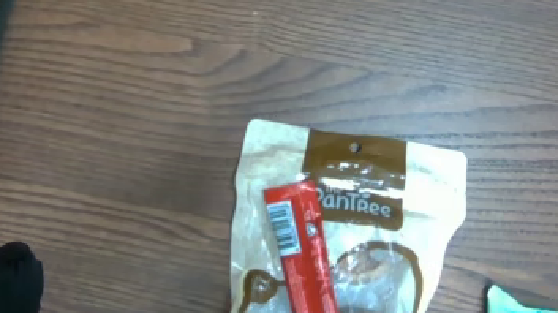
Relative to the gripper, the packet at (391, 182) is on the right.
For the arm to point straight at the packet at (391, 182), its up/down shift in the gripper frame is 0.133 m down.
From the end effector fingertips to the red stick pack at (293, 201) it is 0.234 m.
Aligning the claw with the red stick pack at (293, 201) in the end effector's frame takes 0.007 m to the left and 0.134 m down.
